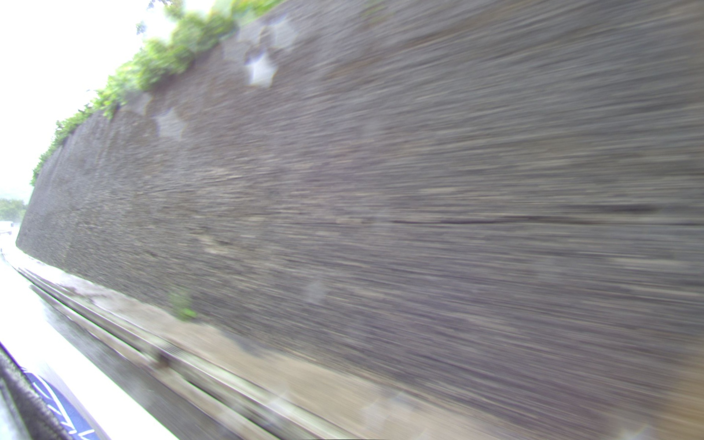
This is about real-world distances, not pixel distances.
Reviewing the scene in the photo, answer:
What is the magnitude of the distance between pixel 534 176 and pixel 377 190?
138 cm

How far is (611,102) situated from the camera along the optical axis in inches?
91.5

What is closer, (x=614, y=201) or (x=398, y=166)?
(x=614, y=201)

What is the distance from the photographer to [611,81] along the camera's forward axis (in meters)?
2.36

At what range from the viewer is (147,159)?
323 inches

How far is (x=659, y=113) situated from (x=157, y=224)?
279 inches

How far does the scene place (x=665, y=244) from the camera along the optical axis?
6.62 feet

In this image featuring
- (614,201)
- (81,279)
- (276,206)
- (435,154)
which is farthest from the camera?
(81,279)

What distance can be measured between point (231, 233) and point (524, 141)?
12.1ft

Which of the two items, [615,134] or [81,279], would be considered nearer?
[615,134]

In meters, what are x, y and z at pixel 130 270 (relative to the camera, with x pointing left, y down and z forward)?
(4.21, 0.98, 7.12)

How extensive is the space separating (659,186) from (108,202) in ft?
35.5

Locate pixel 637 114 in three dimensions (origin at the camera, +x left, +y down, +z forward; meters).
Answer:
(-1.78, -0.62, 2.24)

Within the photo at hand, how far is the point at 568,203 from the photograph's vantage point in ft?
7.76

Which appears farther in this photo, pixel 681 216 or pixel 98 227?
pixel 98 227

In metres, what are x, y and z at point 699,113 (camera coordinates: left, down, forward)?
(-1.99, -0.58, 2.06)

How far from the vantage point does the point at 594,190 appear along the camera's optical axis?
233 centimetres

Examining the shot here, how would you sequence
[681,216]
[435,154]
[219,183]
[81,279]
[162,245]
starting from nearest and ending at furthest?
1. [681,216]
2. [435,154]
3. [219,183]
4. [162,245]
5. [81,279]

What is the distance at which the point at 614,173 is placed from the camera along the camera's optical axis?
2303 mm

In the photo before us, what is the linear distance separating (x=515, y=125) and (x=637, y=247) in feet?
3.74

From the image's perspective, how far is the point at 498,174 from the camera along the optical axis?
2745 mm

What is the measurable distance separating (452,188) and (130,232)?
716cm

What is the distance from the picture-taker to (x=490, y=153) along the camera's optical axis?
9.26ft
